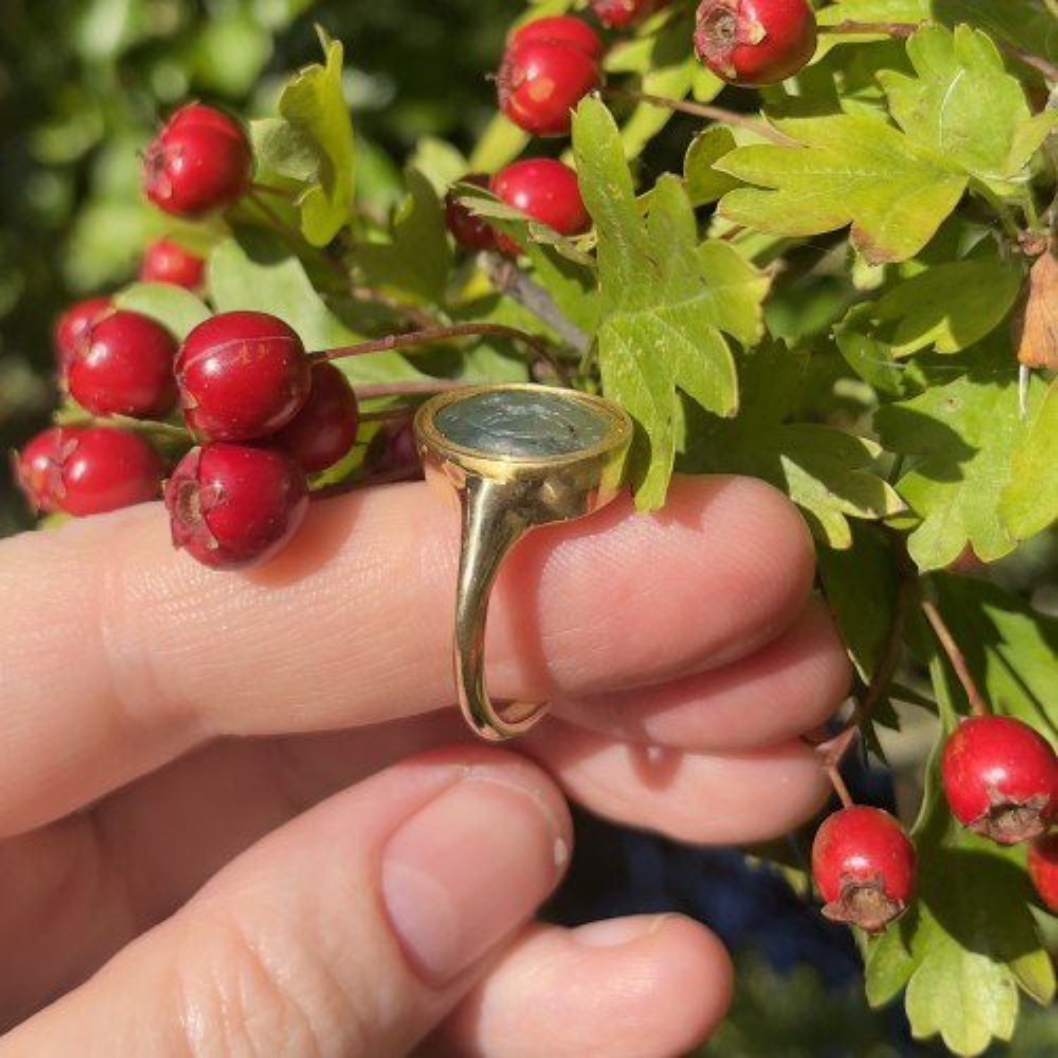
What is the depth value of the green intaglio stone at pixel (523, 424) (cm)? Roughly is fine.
I'd say 16 cm.

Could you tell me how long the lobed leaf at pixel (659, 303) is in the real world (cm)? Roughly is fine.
Best guess, 3 cm.

